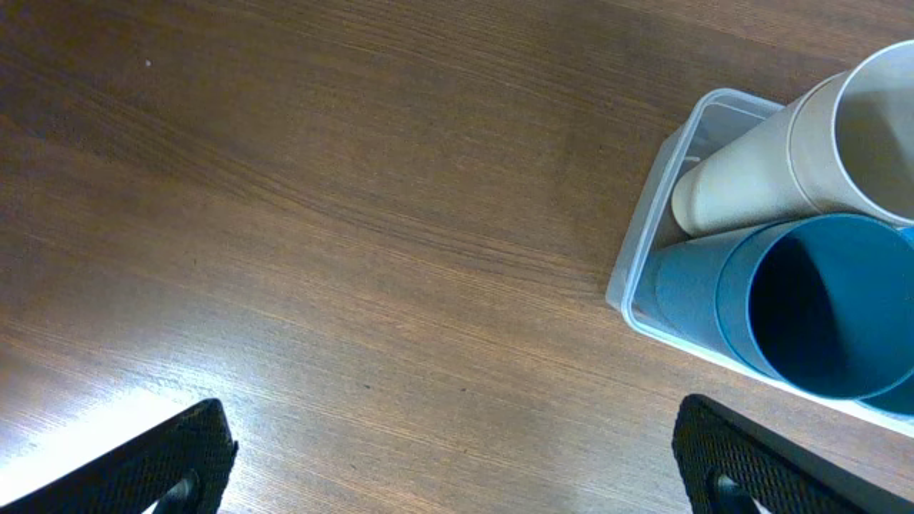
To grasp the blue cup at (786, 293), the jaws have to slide right.
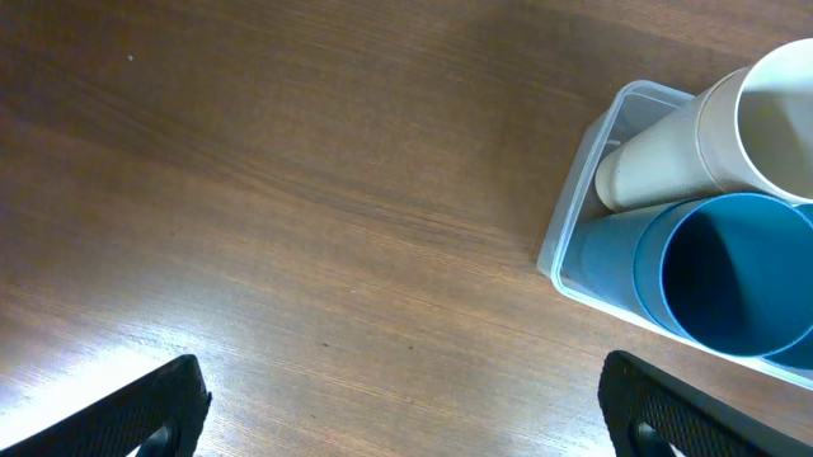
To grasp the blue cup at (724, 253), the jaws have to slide right.
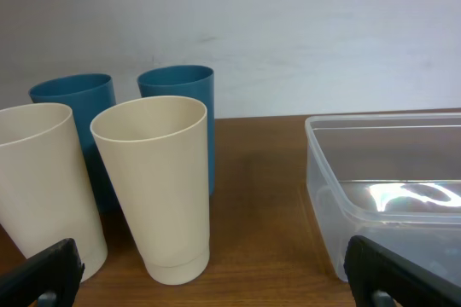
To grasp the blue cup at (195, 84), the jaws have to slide left.
